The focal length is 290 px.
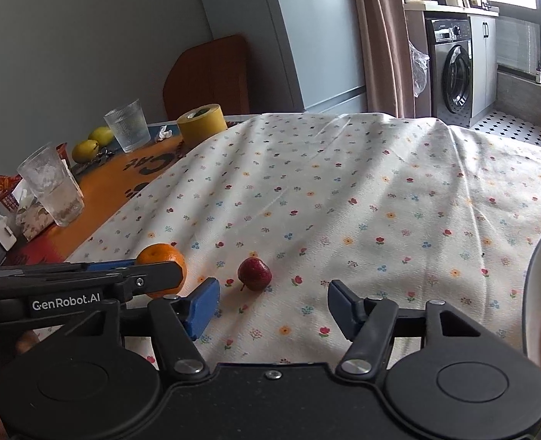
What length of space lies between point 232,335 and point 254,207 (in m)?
0.14

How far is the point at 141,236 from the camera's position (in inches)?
11.15

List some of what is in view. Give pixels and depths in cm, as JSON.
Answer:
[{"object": "small red fruit", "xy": [253, 274], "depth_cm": 19.9}]

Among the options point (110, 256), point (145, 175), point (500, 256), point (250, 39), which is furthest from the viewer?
point (250, 39)

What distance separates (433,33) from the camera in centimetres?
104.3

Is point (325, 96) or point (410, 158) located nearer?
point (410, 158)

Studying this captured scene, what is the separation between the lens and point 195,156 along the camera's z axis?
1.261 ft

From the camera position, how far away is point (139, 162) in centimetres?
49.6

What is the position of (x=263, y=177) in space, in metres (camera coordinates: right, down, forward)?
(-0.008, -0.049, 0.330)

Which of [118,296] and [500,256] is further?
[500,256]

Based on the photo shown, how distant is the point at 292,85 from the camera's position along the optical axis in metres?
0.87

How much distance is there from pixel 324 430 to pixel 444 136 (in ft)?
1.20

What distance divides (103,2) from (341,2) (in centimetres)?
95.6

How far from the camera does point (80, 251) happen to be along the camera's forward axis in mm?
303

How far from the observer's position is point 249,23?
84.4cm

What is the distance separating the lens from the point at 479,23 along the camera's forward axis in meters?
1.22

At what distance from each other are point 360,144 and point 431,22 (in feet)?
4.31

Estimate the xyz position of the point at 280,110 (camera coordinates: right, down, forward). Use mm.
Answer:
(37, -400, 994)
